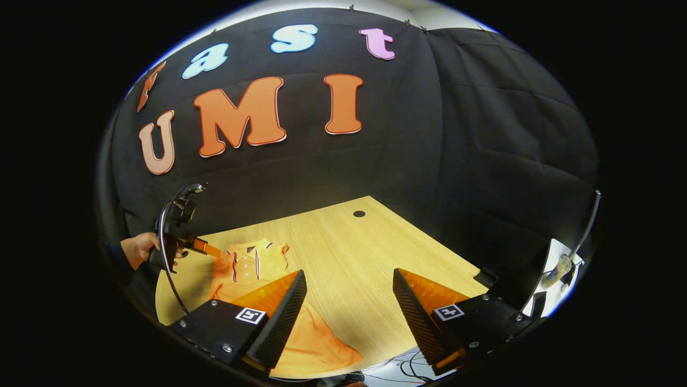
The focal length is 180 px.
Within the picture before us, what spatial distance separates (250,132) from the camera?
0.539 m

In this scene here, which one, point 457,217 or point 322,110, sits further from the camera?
point 457,217

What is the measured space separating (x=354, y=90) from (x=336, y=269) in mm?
763

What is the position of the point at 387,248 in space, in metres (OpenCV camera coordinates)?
(0.140, 0.182, 0.523)

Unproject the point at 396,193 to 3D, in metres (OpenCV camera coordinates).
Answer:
(0.308, -0.029, 0.978)

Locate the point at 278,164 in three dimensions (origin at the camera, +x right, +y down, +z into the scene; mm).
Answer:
(-267, -157, 654)

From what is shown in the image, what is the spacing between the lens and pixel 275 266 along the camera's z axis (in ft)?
1.568

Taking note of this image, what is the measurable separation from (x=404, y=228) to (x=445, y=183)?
15.93 inches

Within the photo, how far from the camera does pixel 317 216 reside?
2.511 feet

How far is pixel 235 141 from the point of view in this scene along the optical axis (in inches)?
20.88

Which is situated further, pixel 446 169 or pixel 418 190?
pixel 418 190

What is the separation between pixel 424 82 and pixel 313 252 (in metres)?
0.980

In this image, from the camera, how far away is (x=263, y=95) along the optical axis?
18.93 inches

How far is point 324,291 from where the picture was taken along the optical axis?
37.4cm

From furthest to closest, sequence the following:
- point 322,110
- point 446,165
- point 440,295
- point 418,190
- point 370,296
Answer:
point 418,190
point 446,165
point 322,110
point 370,296
point 440,295

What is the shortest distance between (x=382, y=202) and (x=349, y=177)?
0.984 feet

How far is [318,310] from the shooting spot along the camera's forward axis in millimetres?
315

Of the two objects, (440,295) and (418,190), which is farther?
(418,190)

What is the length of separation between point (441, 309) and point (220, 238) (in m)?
0.852

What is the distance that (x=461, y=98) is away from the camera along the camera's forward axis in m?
0.501

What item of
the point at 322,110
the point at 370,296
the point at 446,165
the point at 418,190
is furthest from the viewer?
the point at 418,190

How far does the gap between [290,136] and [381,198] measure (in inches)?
24.29

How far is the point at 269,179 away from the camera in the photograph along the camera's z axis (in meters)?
0.671
